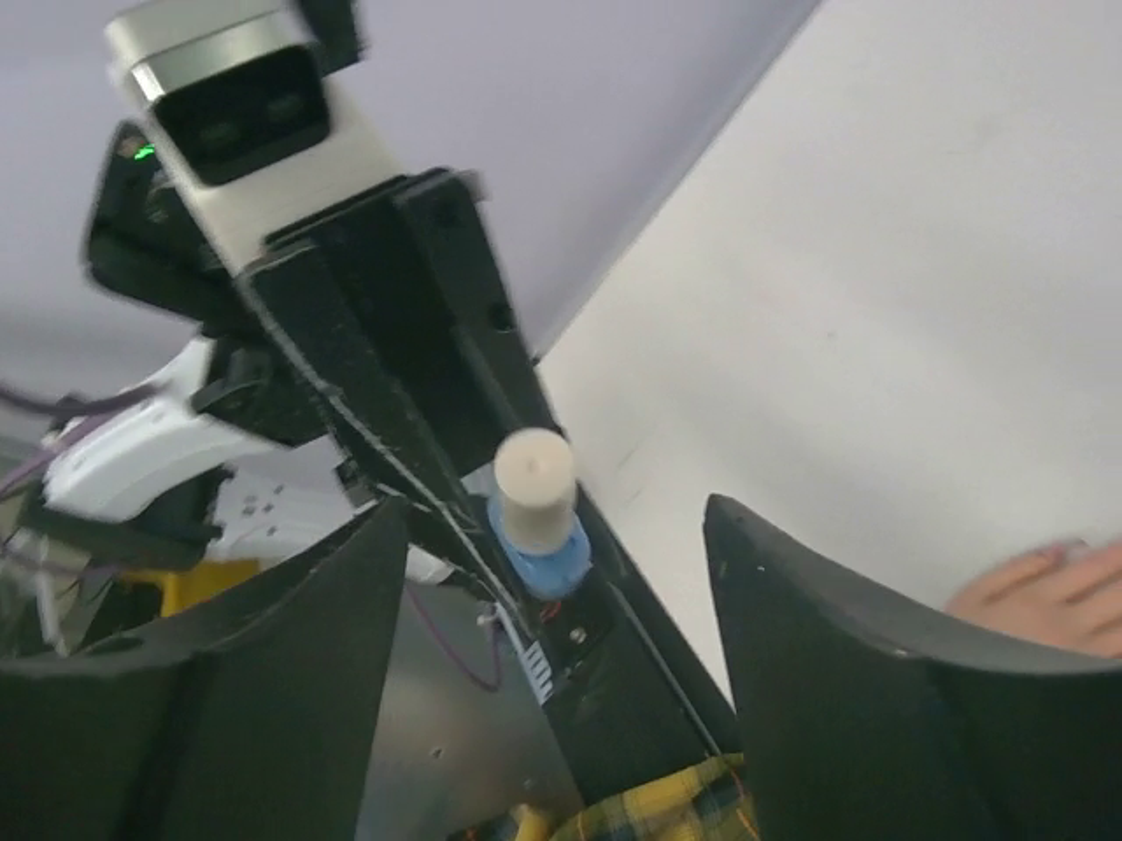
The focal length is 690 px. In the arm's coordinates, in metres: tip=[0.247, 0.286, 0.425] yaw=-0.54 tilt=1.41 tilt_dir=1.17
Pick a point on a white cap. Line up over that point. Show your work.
White cap: at (535, 465)
Going straight down, the gripper lands at: (556, 509)
Offset right in the picture ≈ 0.016 m, after correcting for the viewing angle (in raw pixels, the point is left of the landing spot)
Offset up in the picture ≈ -0.002 m
Picture right, in the arm's axes = (cos(yaw), sin(yaw)) = (cos(-0.54), sin(-0.54)) = (0.858, -0.514)
Picture up, in the arm's axes = (-sin(yaw), cos(yaw)) = (0.514, 0.858)
Move = offset right × picture right + offset up × picture up = 0.016 × (0.858, -0.514) + (-0.002) × (0.514, 0.858) = (0.013, -0.010) m
Goal = tip + move = (0.247, 0.286) + (0.013, -0.010) = (0.260, 0.276) m
Distance to move = √(0.013² + (-0.010)²) = 0.016 m
Already lined up (within 0.02 m)? 0.016 < 0.02, so yes
